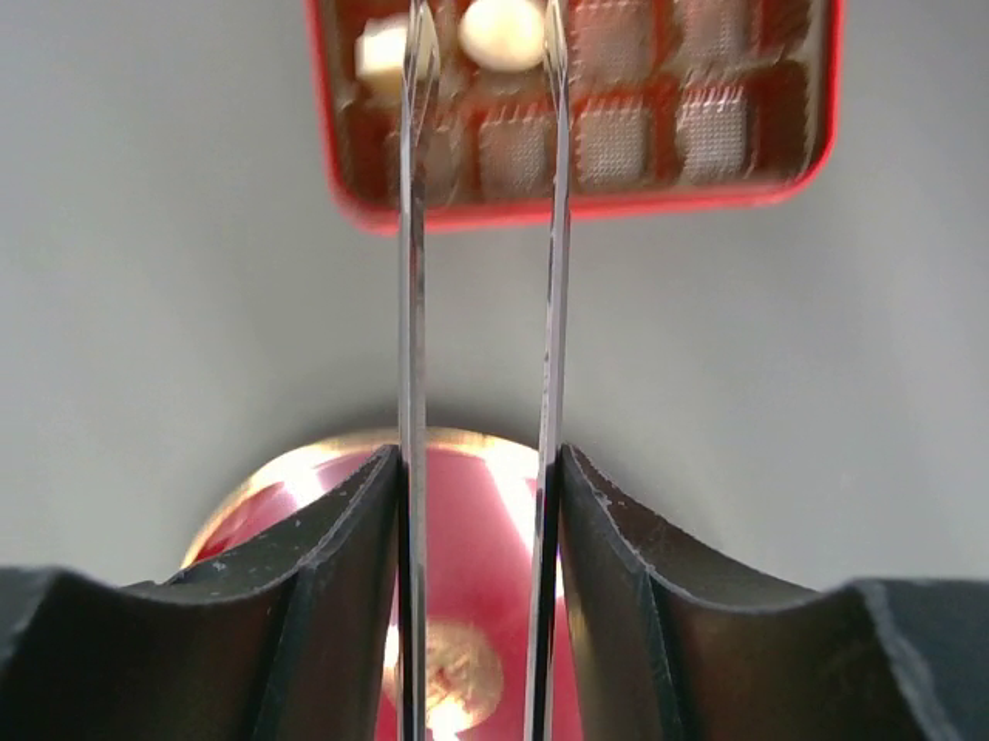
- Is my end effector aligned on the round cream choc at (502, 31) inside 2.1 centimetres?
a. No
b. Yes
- a. No
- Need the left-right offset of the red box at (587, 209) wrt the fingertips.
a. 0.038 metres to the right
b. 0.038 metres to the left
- a. 0.038 metres to the right
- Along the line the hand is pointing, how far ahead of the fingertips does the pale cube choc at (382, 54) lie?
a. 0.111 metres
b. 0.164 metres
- b. 0.164 metres
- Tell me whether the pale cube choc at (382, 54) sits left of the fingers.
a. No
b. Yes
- b. Yes
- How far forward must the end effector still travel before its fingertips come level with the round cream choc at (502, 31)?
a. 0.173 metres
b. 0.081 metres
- a. 0.173 metres
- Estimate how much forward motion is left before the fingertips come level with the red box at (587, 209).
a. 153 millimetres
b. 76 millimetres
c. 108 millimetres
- c. 108 millimetres
